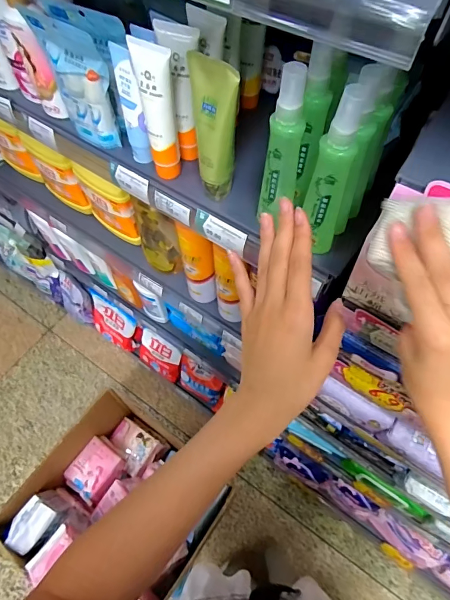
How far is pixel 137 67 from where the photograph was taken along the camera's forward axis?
39.7 cm

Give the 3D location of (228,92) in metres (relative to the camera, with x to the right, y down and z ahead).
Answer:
(0.003, -0.194, 0.366)

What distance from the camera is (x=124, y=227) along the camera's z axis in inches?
31.80

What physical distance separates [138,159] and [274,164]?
0.727ft

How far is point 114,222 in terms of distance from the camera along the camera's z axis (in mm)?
811

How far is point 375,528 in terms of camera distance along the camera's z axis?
1.16m

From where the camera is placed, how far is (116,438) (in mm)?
966

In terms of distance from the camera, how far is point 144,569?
31.4cm

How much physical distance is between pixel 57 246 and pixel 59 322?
57.0 centimetres

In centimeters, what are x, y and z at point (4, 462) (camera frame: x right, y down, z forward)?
(-77.4, 57.0, 138.6)

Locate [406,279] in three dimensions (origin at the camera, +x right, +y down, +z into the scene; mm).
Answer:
(126, -14, 275)

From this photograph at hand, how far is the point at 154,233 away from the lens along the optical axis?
719mm

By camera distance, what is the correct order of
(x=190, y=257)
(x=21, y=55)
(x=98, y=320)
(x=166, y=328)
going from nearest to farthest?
1. (x=21, y=55)
2. (x=190, y=257)
3. (x=166, y=328)
4. (x=98, y=320)

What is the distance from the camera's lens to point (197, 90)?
15.13 inches

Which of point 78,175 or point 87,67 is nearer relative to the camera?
point 87,67

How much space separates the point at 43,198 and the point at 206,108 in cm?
72.3

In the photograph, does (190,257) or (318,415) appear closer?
(190,257)

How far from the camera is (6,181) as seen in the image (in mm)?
1002

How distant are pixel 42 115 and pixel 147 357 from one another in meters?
0.96

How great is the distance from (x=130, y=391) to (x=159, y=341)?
0.31 meters

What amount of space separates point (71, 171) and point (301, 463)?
0.98 meters

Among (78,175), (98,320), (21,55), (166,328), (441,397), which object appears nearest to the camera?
(441,397)

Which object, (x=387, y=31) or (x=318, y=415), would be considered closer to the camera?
(x=387, y=31)
